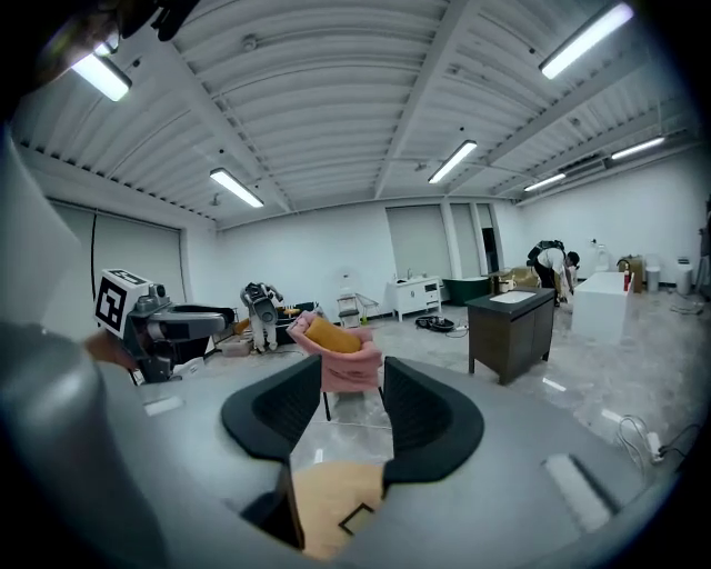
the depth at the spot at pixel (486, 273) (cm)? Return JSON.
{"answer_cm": 408.3}

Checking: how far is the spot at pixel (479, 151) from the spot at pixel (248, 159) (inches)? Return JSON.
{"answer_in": 141.9}

